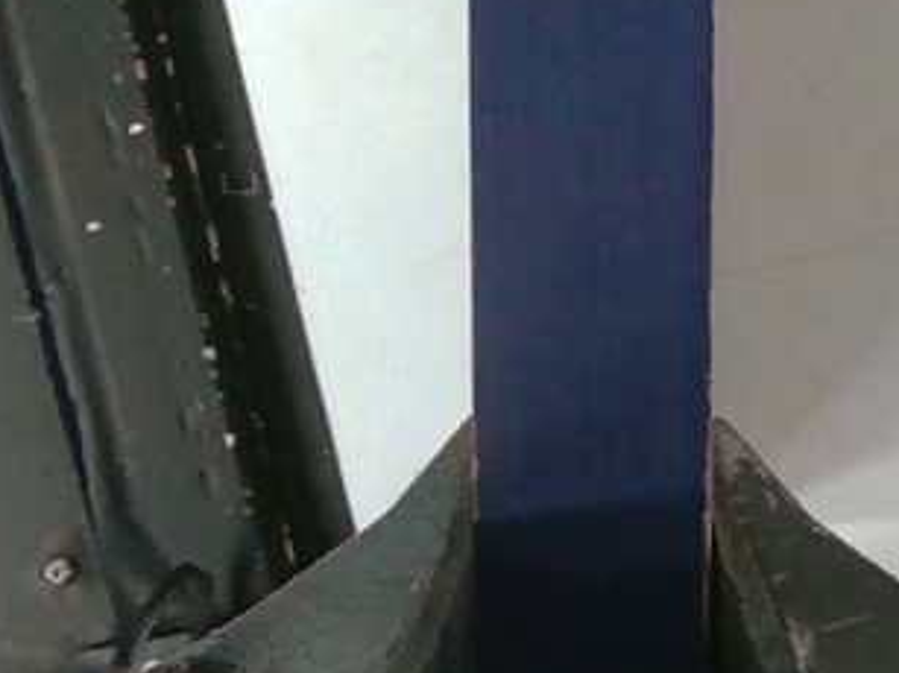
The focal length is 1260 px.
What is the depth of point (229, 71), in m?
0.45
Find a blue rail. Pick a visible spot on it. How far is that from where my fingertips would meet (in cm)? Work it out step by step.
Where the fingertips would meet: pixel (603, 440), depth ≈ 14.9 cm
Blue rail: pixel (592, 27), depth ≈ 9.8 cm
Ahead = object depth - fingertip depth = 9.8 - 14.9 = -5.1 cm
Right of the fingertips ≈ -0.1 cm
Down from the fingertips ≈ -3.8 cm
Total distance = sqrt(ahead^2 + right^2 + down^2) = sqrt((-5.1)^2 + (-0.1)^2 + (-3.8)^2) = 6.4 cm
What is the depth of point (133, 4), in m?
0.45
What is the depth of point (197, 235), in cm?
45.6
